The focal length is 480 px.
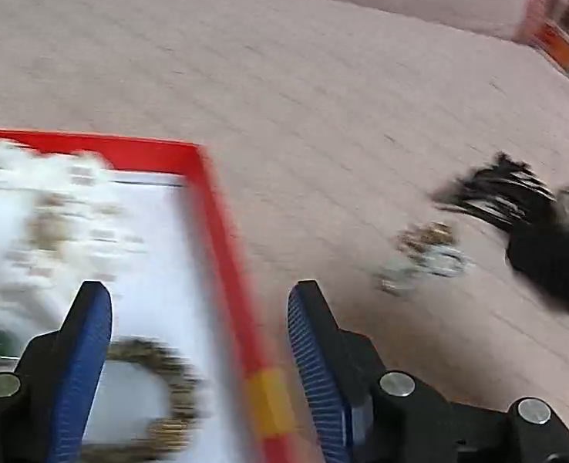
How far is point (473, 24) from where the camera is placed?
66.3 cm

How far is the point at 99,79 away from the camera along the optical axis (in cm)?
29.0

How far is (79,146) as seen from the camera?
0.21m

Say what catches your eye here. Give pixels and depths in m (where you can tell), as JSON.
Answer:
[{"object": "red-rimmed white tray", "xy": [203, 241], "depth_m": 0.226}, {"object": "bronze bead bracelet", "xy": [159, 397]}]

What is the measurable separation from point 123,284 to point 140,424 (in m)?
0.07

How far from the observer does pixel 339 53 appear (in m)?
0.43

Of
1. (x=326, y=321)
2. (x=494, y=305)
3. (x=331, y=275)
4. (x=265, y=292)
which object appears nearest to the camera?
(x=326, y=321)

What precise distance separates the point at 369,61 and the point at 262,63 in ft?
0.43

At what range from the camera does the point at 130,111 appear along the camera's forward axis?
0.28 metres

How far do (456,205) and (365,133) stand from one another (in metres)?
0.09

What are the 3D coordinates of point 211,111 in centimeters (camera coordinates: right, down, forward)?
(-4.8, -8.0, 30.6)

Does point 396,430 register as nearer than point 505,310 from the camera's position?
Yes

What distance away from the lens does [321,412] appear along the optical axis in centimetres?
8.9

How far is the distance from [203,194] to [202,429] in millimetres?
112

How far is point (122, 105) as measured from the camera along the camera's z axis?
282 mm

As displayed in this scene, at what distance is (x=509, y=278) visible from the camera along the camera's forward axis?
0.31 metres

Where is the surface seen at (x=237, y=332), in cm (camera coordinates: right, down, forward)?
(-1.8, 4.1, 19.0)

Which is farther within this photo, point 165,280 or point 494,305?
point 494,305
